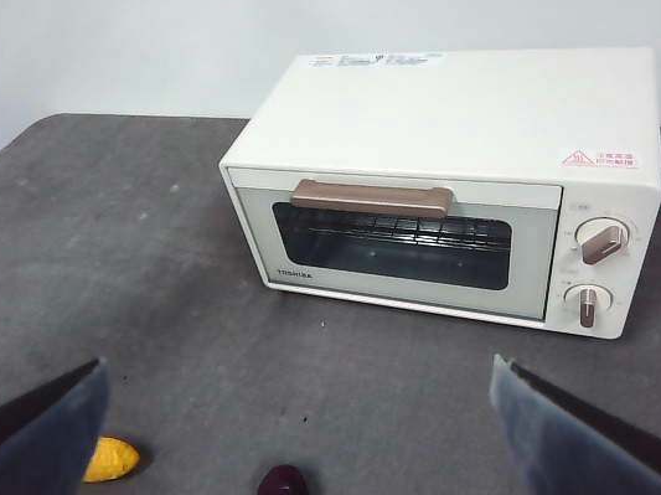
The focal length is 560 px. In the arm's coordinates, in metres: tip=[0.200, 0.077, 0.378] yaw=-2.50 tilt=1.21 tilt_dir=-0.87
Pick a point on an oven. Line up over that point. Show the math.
Oven: pixel (449, 192)
Where the gripper would land: below the image
Gap right in the image: about 0.091 m
Gap up in the image: about 0.288 m
Image right, in the arm's axes = (cos(yaw), sin(yaw)) = (cos(-2.50), sin(-2.50)) = (-0.801, -0.598)
Image up, in the arm's axes = (-sin(yaw), cos(yaw)) = (0.598, -0.801)
Move = gap right * image right + gap up * image up = 0.091 * (-0.801, -0.598) + 0.288 * (0.598, -0.801) = (0.099, -0.285) m
Target = tip + move = (0.200, 0.077) + (0.099, -0.285) = (0.299, -0.208) m
Length of the move = sqrt(0.099^2 + (-0.285)^2) = 0.302 m
Lined up already (within 0.02 m)? 0.302 >= 0.02, so no
